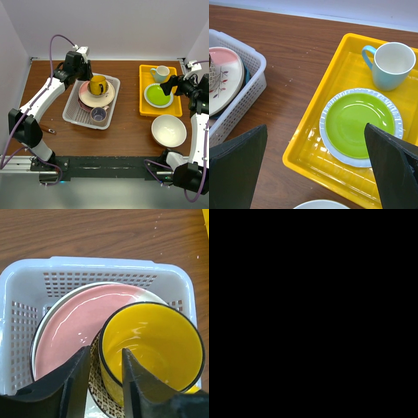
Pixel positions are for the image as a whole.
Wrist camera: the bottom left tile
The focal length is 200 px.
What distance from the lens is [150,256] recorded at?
15.81 inches

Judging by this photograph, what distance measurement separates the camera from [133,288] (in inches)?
10.80

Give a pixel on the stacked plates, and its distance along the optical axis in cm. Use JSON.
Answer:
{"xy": [69, 327], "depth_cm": 25.5}

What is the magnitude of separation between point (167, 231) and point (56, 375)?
41.0 centimetres

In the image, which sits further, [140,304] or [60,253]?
[60,253]

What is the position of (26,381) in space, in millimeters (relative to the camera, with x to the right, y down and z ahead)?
(-108, 95, 283)

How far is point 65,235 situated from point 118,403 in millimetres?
304

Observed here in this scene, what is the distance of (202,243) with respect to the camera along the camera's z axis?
0.427 meters

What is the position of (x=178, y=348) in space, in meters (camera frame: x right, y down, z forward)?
(0.070, 0.033, 0.187)

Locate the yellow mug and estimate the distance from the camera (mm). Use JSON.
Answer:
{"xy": [154, 348], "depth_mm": 213}

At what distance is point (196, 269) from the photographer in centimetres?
41.8

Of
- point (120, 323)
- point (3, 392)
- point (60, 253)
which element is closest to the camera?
point (120, 323)

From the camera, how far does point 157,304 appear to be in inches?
7.06

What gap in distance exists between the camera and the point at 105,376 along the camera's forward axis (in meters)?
0.169

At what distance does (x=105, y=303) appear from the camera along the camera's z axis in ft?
0.873

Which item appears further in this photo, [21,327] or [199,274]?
[199,274]

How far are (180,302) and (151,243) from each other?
0.164 metres

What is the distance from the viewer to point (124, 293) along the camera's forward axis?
0.273 metres

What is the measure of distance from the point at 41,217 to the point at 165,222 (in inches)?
9.66
